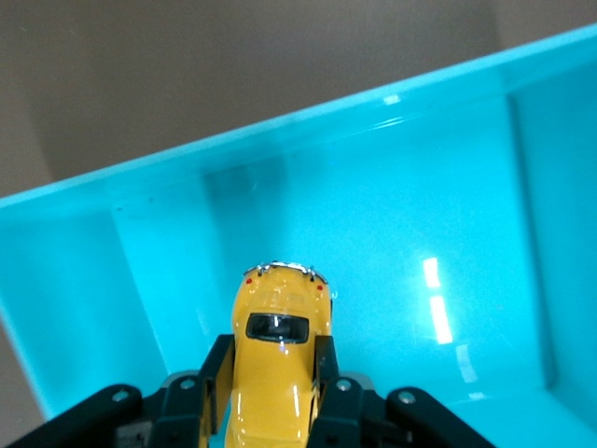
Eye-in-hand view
nearer the camera? pixel (37, 405) or the yellow beetle car at (278, 359)
yellow beetle car at (278, 359)

At what distance from the camera does pixel (562, 429) appear, in cm? A rough figure will do.
23

What distance separates pixel (398, 263) from the camera, in cm? A rough figure will do.
26

depth of pixel (16, 393)
(Unit: cm) A rough figure will do.
31

What's the distance to pixel (527, 90) from the camera position, in cm? A rough figure will do.
22

